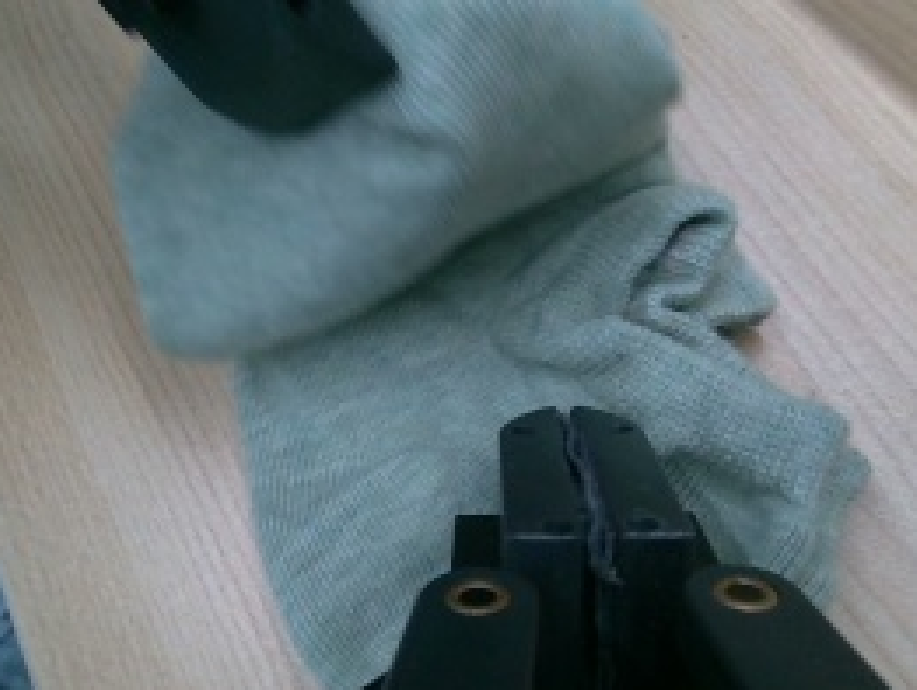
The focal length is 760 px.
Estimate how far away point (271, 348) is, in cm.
12.1
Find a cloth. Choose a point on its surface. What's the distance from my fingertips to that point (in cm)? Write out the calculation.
Where the fingertips would meet: pixel (558, 478), depth ≈ 11.2 cm
Cloth: pixel (491, 187), depth ≈ 10.8 cm
Ahead = object depth − fingertip depth = 10.8 − 11.2 = -0.4 cm
Right of the fingertips ≈ -1.0 cm
Down from the fingertips ≈ -4.2 cm
Straight-line distance = √(ahead² + right² + down²) = √((-0.4)² + (-1.0)² + (-4.2)²) = 4.3 cm
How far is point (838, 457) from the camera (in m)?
0.105
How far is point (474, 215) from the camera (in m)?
0.112
